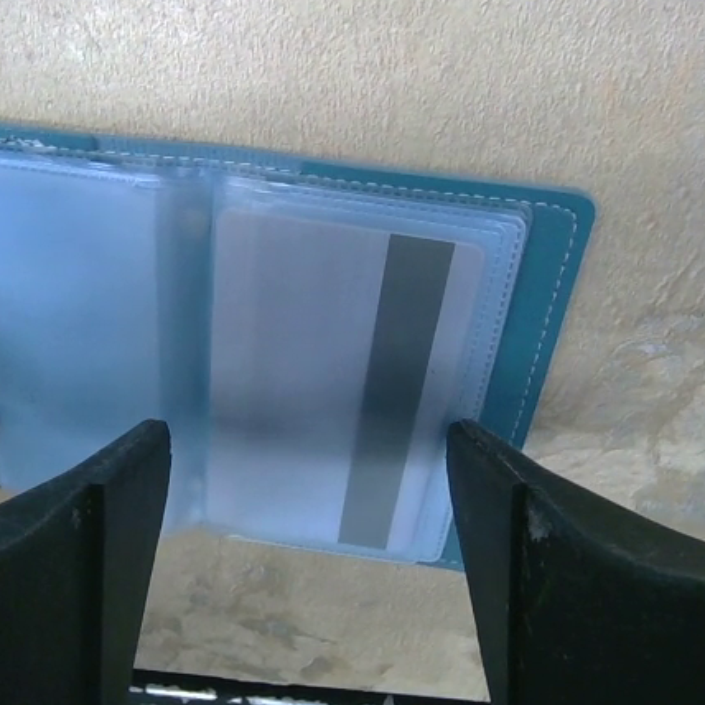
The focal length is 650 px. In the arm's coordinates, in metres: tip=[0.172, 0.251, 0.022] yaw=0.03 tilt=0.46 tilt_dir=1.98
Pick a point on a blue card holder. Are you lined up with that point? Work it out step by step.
Blue card holder: at (307, 312)
Going straight down, the gripper lands at: (312, 421)
Error right in the picture ≈ 0.000 m
Error up in the picture ≈ 0.029 m
Picture right, in the arm's axes = (cos(yaw), sin(yaw)) = (cos(0.03), sin(0.03)) = (1.000, 0.030)
Picture up, in the arm's axes = (-sin(yaw), cos(yaw)) = (-0.030, 1.000)
Move = error right · picture right + error up · picture up = 0.000 · (1.000, 0.030) + 0.029 · (-0.030, 1.000) = (-0.001, 0.029) m
New position = tip + move = (0.172, 0.251) + (-0.001, 0.029) = (0.171, 0.280) m
Length of the move = √((-0.001)² + 0.029²) = 0.029 m
Lined up (within 0.02 m)? 0.029 ≥ 0.02, so no
